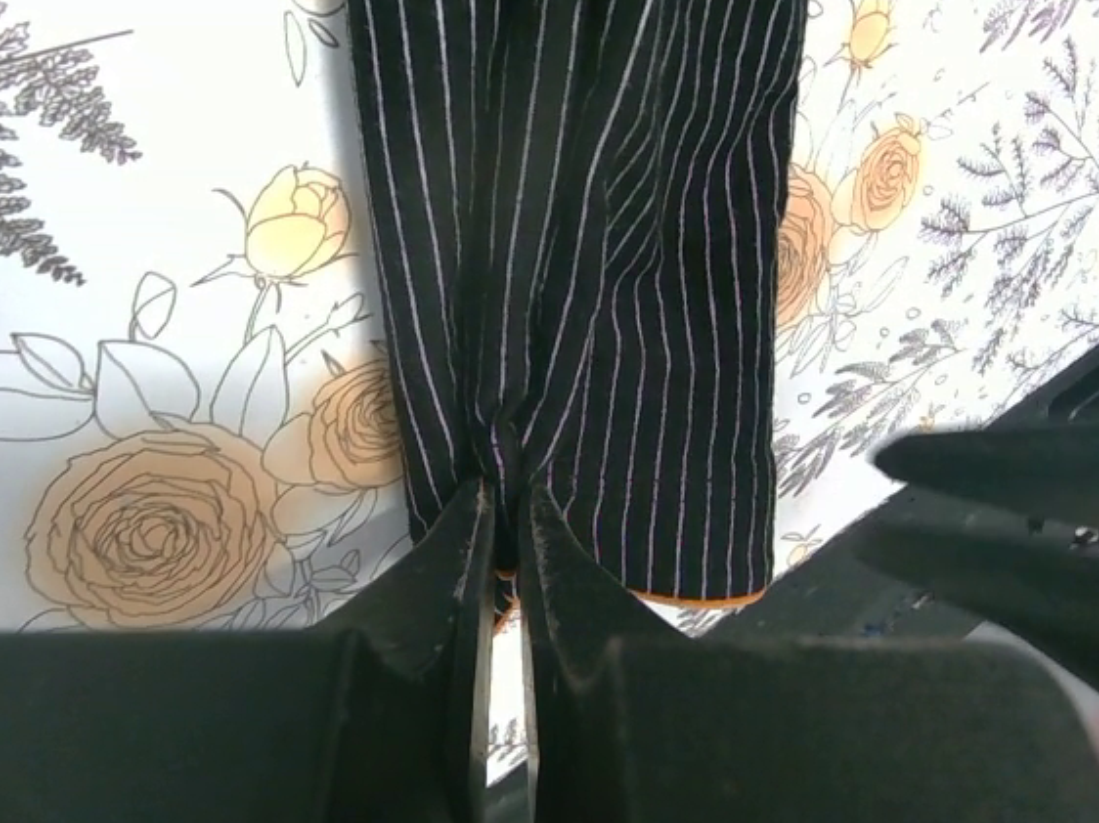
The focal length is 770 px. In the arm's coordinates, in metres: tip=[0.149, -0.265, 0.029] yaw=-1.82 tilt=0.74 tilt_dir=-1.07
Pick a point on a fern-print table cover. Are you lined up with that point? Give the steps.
Fern-print table cover: pixel (143, 307)
Going straight down, the gripper lands at: (470, 473)
Gap right in the picture ~ -0.055 m
Gap up in the picture ~ 0.044 m
Picture right, in the arm's axes = (cos(yaw), sin(yaw)) = (cos(-1.82), sin(-1.82)) = (-0.247, -0.969)
Picture up, in the arm's axes = (-sin(yaw), cos(yaw)) = (0.969, -0.247)
Move = gap right * picture right + gap up * picture up = -0.055 * (-0.247, -0.969) + 0.044 * (0.969, -0.247) = (0.056, 0.042) m
New position = tip + move = (0.149, -0.265) + (0.056, 0.042) = (0.205, -0.223) m
Length of the move = sqrt(0.056**2 + 0.042**2) = 0.070 m
Lined up (within 0.02 m)? 0.070 >= 0.02, so no
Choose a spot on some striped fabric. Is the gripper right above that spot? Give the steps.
Striped fabric: pixel (577, 96)
Going straight down, the gripper lands at: (470, 473)
Gap right in the picture ~ 0.016 m
Gap up in the picture ~ 0.073 m
Picture right, in the arm's axes = (cos(yaw), sin(yaw)) = (cos(-1.82), sin(-1.82)) = (-0.247, -0.969)
Picture up, in the arm's axes = (-sin(yaw), cos(yaw)) = (0.969, -0.247)
Move = gap right * picture right + gap up * picture up = 0.016 * (-0.247, -0.969) + 0.073 * (0.969, -0.247) = (0.067, -0.034) m
New position = tip + move = (0.149, -0.265) + (0.067, -0.034) = (0.216, -0.299) m
Length of the move = sqrt(0.067**2 + (-0.034)**2) = 0.075 m
Lined up (within 0.02 m)? 0.075 >= 0.02, so no
